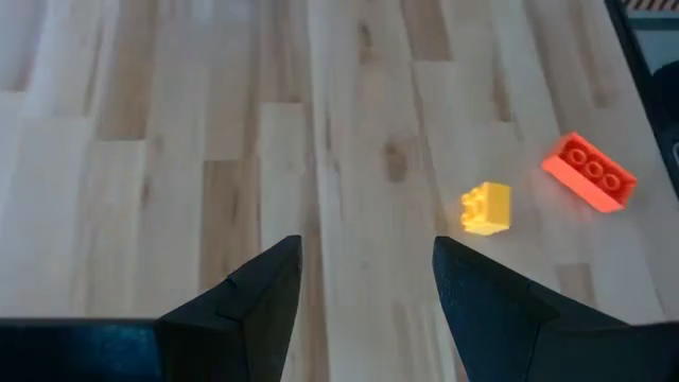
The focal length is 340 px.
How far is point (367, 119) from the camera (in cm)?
29.1
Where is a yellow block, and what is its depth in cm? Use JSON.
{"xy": [487, 207], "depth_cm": 24.4}
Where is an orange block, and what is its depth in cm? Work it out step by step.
Position in the image: (589, 173)
Endpoints: (556, 147), (627, 202)
Apparent size = √((627 − 556)² + (202 − 147)²) = 90 px
True size ≈ 6.8 cm
Distance from the camera = focal length × true size / apparent size = 340 × 6.8 / 90 = 25.7 cm
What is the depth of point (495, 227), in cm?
24.8
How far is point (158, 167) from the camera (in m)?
0.260
